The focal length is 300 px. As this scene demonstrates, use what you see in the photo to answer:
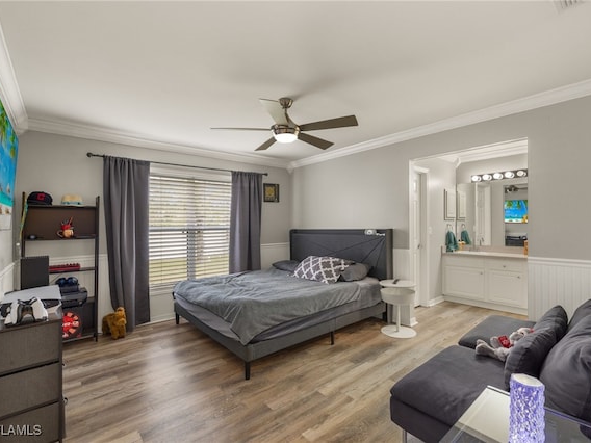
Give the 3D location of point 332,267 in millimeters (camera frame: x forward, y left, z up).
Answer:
(4035, -507, -629)

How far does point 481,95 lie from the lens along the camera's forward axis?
2.81m

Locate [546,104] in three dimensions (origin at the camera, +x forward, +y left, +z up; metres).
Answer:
(2.81, -2.42, 1.13)

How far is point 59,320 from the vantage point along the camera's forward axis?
6.17 ft

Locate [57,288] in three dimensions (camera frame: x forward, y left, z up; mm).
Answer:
(2797, 2185, -617)

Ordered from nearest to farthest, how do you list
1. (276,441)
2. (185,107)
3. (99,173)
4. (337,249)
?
(276,441) < (185,107) < (99,173) < (337,249)

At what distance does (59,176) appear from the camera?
3.64 meters

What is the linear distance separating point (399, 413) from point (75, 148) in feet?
14.4

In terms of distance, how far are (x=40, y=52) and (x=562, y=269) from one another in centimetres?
467

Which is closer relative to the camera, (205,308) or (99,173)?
(205,308)

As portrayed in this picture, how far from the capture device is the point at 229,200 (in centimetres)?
507

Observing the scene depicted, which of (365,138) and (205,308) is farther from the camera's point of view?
(365,138)

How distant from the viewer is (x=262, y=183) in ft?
17.9

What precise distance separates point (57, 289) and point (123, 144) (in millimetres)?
2107

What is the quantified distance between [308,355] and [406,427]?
60.5 inches

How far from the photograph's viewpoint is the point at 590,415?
1.12 metres

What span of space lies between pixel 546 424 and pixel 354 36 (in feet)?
7.32

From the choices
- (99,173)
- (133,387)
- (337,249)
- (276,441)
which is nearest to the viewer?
(276,441)

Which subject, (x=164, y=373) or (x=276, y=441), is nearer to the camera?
(x=276, y=441)

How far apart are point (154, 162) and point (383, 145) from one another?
3294 millimetres

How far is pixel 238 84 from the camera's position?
2599 millimetres

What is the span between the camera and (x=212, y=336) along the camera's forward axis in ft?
10.4

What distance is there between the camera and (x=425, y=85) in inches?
103
